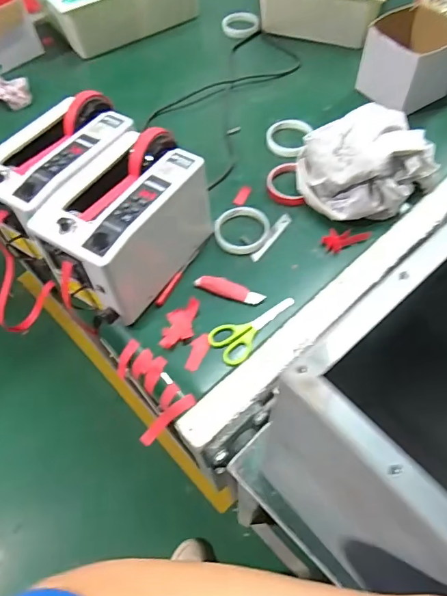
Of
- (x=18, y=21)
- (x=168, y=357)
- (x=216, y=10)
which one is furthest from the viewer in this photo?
(x=216, y=10)

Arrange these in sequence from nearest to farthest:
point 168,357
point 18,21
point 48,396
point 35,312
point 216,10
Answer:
point 168,357, point 35,312, point 18,21, point 216,10, point 48,396

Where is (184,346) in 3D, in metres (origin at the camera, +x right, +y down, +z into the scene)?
(-0.054, 0.066, 0.594)

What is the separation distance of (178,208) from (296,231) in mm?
204

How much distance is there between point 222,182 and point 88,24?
0.51 metres

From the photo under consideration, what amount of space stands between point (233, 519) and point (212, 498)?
0.252 ft

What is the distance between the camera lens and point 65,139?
24.87 inches

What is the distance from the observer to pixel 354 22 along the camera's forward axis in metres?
0.91

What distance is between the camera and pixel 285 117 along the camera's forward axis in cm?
83.9

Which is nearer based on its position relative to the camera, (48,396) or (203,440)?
(203,440)

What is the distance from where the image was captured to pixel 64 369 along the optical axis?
1.48 m

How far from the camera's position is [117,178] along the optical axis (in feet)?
1.96

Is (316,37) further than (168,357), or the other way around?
(316,37)

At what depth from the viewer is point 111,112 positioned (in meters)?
0.65

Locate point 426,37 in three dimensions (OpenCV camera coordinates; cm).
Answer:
(38.7, -49.8, 83.0)

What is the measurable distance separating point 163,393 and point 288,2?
34.71 inches

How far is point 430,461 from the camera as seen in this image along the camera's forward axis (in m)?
0.51

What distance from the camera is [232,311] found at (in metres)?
0.62

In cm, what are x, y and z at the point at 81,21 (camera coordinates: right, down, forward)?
(-30.2, -59.0, 92.7)

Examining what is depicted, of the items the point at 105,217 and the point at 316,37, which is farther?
the point at 316,37

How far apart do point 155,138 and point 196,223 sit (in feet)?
0.43

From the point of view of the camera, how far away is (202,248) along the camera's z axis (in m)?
0.69

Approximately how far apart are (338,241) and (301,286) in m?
0.10
